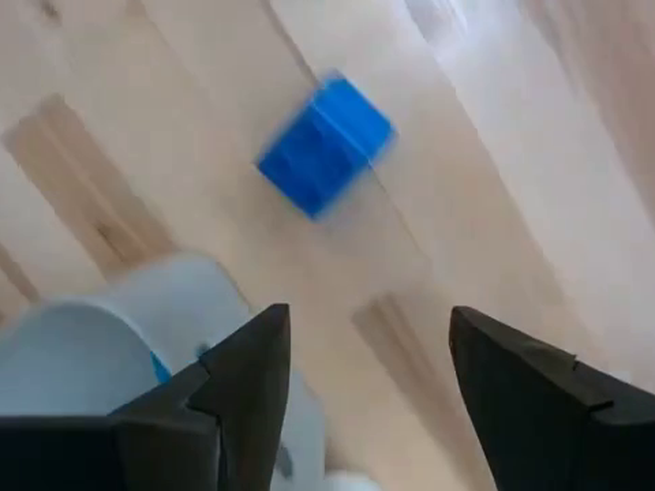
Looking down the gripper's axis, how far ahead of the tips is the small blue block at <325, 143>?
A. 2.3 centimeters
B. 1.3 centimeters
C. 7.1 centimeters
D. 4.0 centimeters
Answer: C. 7.1 centimeters
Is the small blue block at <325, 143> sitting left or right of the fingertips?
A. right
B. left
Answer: B. left
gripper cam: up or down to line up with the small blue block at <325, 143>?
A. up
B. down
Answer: A. up
